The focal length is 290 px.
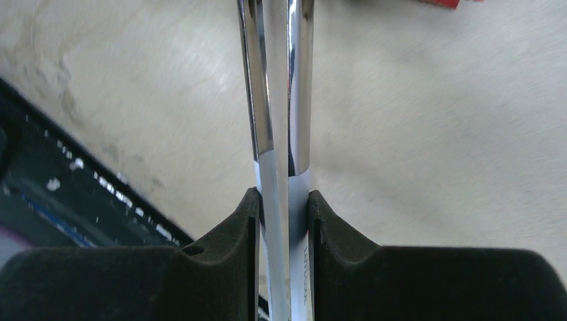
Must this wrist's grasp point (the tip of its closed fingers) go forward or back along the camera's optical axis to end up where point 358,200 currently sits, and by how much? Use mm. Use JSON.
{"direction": "forward", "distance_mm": 21}

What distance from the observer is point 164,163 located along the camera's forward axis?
0.608 feet

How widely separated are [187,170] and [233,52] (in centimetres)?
8.0

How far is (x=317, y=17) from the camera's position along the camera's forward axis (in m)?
0.14

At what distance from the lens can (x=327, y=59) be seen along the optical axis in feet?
0.47

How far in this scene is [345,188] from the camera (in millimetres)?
169

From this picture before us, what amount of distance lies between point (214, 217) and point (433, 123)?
14.5cm

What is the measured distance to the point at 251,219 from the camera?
10.1cm

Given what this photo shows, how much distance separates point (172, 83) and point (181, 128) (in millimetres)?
27

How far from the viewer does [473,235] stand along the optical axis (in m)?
0.17

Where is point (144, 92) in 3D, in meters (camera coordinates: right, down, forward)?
(-0.084, -0.042, 0.168)

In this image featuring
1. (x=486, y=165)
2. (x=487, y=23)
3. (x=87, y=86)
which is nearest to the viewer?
(x=487, y=23)

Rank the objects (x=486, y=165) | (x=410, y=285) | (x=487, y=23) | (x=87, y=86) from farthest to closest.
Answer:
(x=87, y=86) > (x=486, y=165) > (x=487, y=23) > (x=410, y=285)

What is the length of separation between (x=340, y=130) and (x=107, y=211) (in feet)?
0.57

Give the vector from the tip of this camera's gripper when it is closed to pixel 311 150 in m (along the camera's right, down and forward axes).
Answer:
(0.014, -0.024, 0.014)

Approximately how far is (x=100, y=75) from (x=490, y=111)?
213 mm

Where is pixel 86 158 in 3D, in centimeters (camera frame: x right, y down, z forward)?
(-13.8, -0.4, 19.5)

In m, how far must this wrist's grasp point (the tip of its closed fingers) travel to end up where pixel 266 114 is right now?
0.04

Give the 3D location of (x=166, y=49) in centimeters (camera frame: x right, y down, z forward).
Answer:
(-6.7, -6.2, 15.6)

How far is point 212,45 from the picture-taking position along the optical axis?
0.494ft

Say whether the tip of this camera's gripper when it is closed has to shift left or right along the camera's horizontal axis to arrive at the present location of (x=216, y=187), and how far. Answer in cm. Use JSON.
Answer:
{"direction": "left", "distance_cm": 4.5}

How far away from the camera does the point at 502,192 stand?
0.15 metres

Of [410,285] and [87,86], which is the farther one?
[87,86]

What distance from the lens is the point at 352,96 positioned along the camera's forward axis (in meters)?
0.15

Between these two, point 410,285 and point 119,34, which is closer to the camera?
point 410,285

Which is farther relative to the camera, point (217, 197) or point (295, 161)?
point (217, 197)

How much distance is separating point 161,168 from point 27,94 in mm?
98
